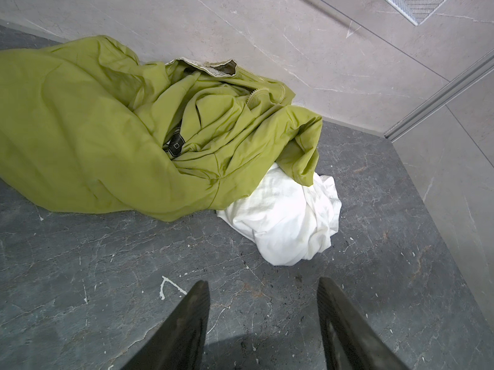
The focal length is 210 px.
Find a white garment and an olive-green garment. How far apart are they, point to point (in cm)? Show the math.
White garment: pixel (286, 216), depth ≈ 33.5 cm
Olive-green garment: pixel (77, 114), depth ≈ 24.5 cm
Difference in the image plane ≈ 28.8 cm
Depth difference = 33.5 − 24.5 = 9.0 cm
Straight-line distance = √(difference in the image plane² + depth difference²) = √(28.8² + 9.0²) = 30.2 cm
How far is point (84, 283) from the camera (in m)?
0.231
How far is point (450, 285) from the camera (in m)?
0.524
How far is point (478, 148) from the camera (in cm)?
60.5
